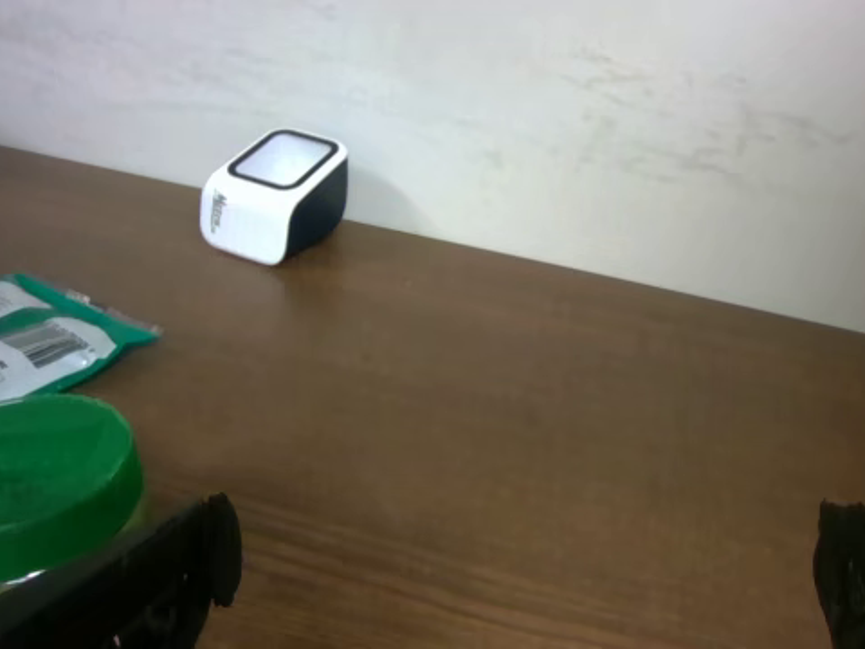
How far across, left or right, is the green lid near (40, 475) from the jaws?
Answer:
Compared with the fingertips, the green lid near (40, 475) sits off to the side by 15.6 centimeters left.
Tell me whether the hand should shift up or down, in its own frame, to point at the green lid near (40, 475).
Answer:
To aim directly at the green lid near (40, 475), the end effector must shift, in its own frame, down.
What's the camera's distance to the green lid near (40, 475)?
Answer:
Along the camera's viewing axis, the green lid near (40, 475) is 19.2 centimeters out.
